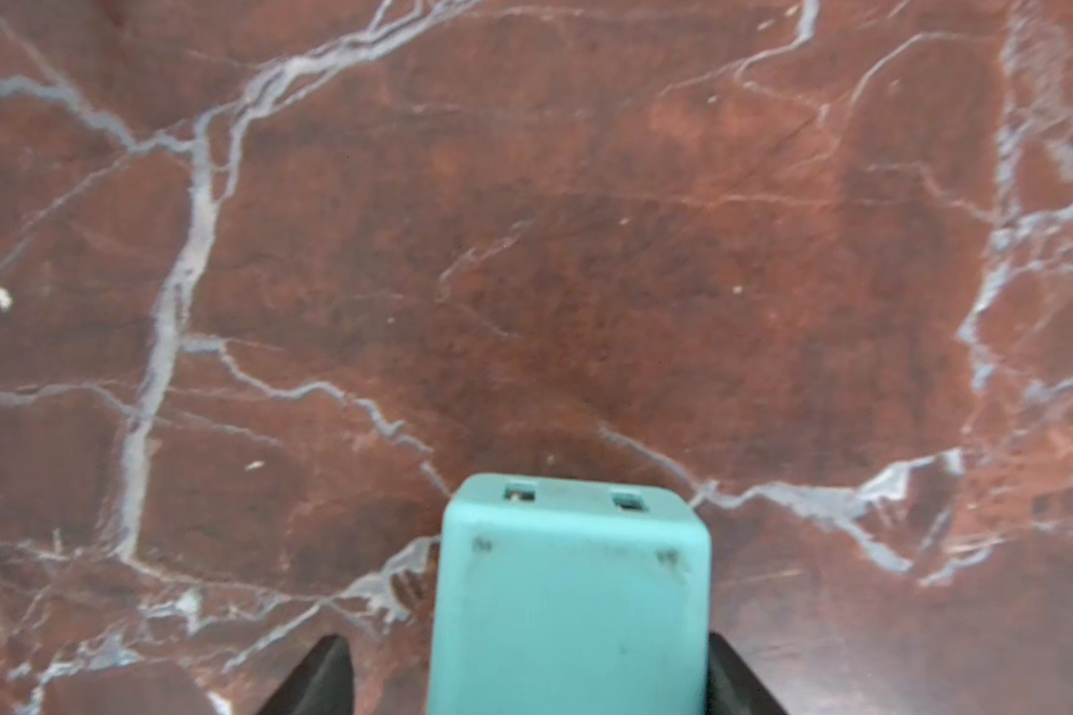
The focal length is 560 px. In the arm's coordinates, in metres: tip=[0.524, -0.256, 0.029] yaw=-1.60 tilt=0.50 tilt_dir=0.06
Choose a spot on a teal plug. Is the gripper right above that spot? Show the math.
Teal plug: pixel (571, 585)
Where the gripper would land: (522, 664)
Error right in the image ≈ 0.007 m
Error up in the image ≈ 0.019 m
Image right, in the arm's axes = (cos(yaw), sin(yaw)) = (cos(-1.60), sin(-1.60)) = (-0.029, -1.000)
Image up, in the arm's axes = (-sin(yaw), cos(yaw)) = (1.000, -0.029)
Move = error right × image right + error up × image up = 0.007 × (-0.029, -1.000) + 0.019 × (1.000, -0.029) = (0.019, -0.008) m
Target = tip + move = (0.524, -0.256) + (0.019, -0.008) = (0.543, -0.264) m
Length of the move = √(0.019² + (-0.008)²) = 0.021 m
Lined up (within 0.02 m)? 0.021 ≥ 0.02, so no
